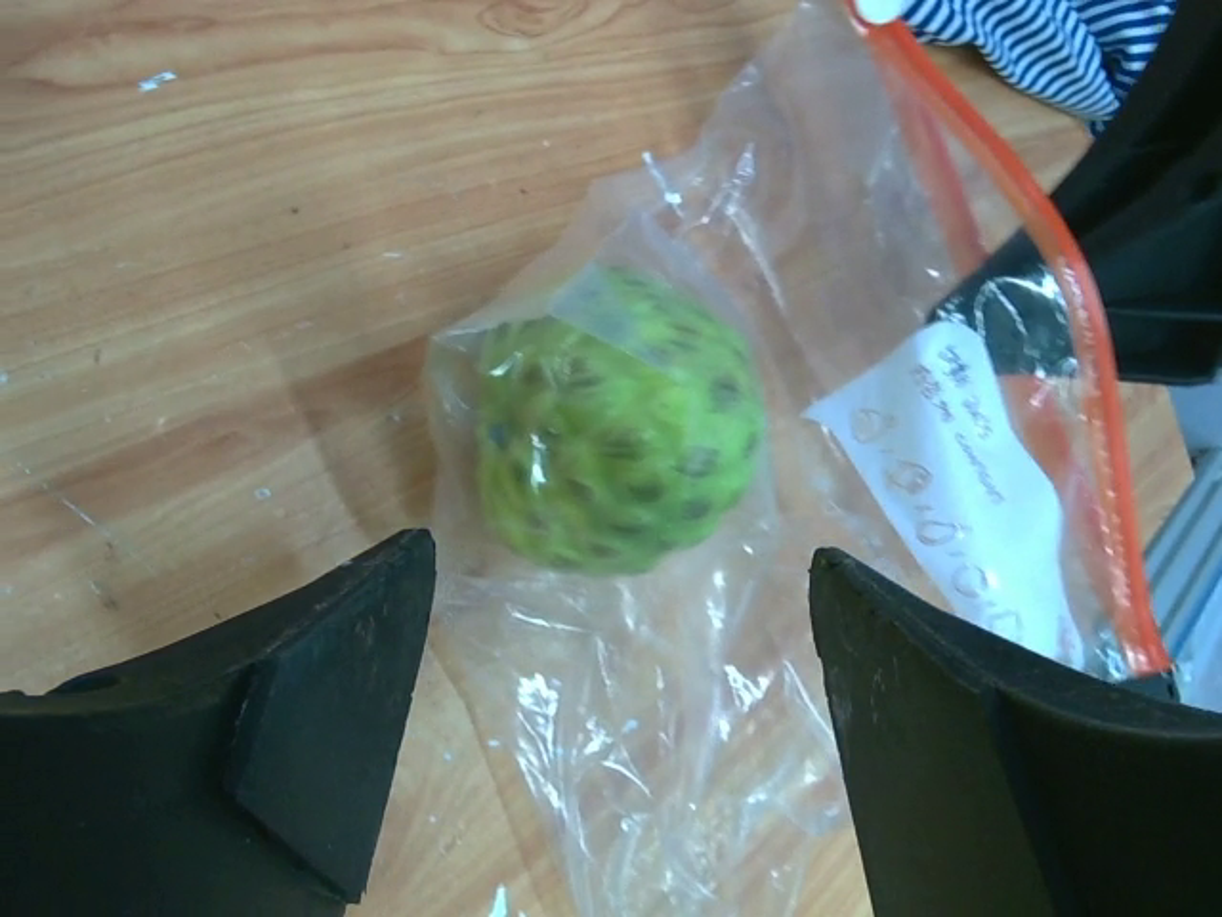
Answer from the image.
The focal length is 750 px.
(1) Give me the depth of the bag at column 676, row 339.
Options: 26.8 cm | 10.7 cm | 16.9 cm | 6.7 cm
Solution: 16.9 cm
(2) need width of the green leafy ball at column 621, row 405
Options: 6.8 cm | 4.4 cm
Solution: 6.8 cm
(3) what is distance of the striped cloth at column 1072, row 52 to the camera
Options: 19.2 cm | 42.2 cm | 4.0 cm | 8.8 cm
Solution: 42.2 cm
(4) In this picture, how far from the camera is the green leafy ball at column 621, row 405?
Options: 32.5 cm | 66.7 cm | 15.8 cm
Solution: 15.8 cm
